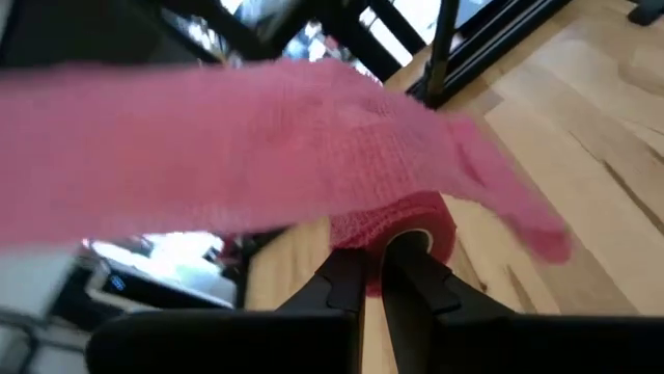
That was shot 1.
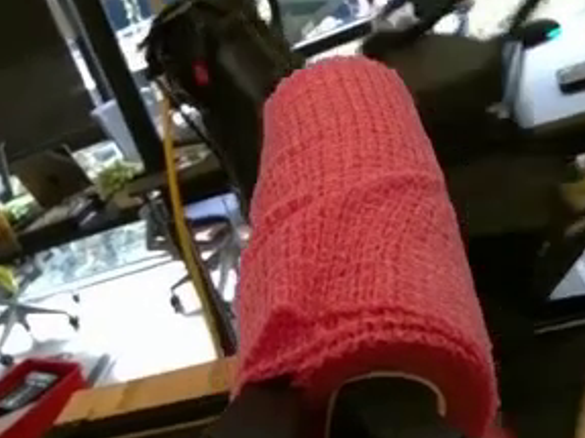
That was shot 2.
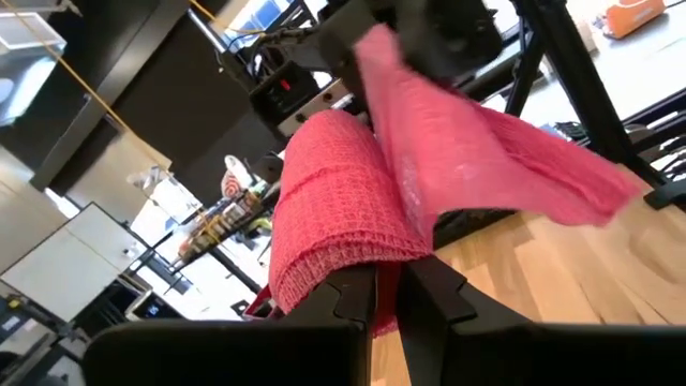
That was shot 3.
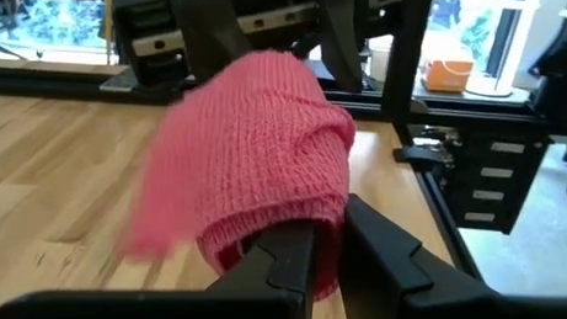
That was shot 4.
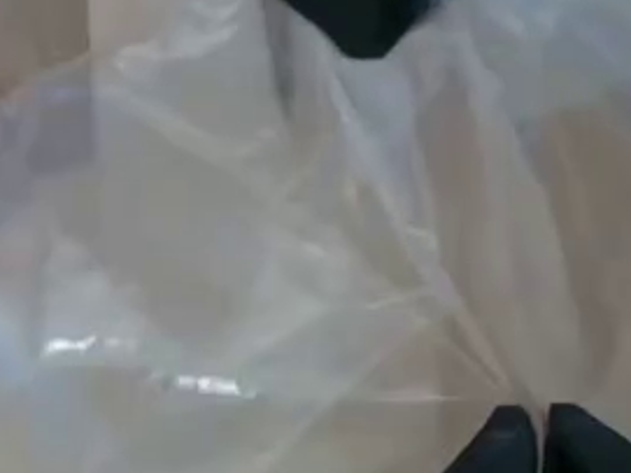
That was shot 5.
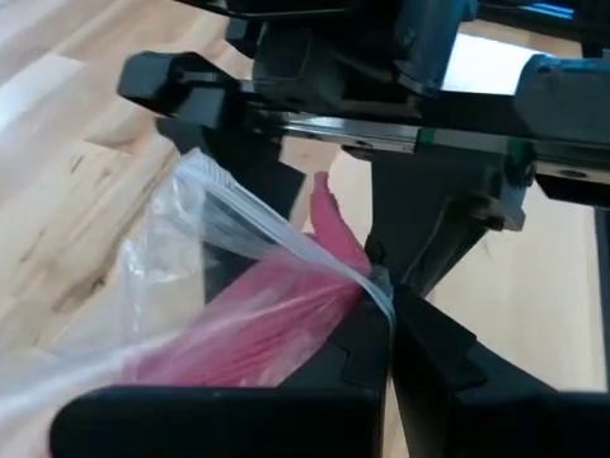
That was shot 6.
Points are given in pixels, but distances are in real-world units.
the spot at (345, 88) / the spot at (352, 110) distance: 0.3 inches.
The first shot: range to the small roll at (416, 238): 3.7 inches.
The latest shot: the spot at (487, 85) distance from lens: 13.3 inches.
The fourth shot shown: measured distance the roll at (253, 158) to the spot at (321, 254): 1.0 inches.
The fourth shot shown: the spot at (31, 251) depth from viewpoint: 13.1 inches.
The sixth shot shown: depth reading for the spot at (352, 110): 5.0 inches.
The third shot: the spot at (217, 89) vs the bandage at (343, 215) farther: The spot at (217, 89).
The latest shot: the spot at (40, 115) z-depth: 12.2 inches.
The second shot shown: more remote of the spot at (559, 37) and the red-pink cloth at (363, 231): The spot at (559, 37).
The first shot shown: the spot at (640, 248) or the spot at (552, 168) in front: The spot at (640, 248).
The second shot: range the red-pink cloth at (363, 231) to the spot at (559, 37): 53.8 inches.
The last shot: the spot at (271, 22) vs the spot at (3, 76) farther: The spot at (3, 76).
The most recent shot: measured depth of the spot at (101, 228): 10.0 inches.
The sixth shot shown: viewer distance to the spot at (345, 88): 4.8 inches.
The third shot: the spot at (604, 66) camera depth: 90.0 inches.
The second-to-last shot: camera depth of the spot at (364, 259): 5.5 inches.
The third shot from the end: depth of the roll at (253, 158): 3.7 inches.
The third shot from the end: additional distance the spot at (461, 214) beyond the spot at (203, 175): 22.1 inches.
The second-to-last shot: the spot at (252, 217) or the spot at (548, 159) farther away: The spot at (252, 217).
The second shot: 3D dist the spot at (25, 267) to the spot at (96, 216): 69.9 inches.
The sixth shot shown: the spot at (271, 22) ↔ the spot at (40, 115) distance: 10.4 inches.
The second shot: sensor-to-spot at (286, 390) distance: 3.5 inches.
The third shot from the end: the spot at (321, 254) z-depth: 3.5 inches.
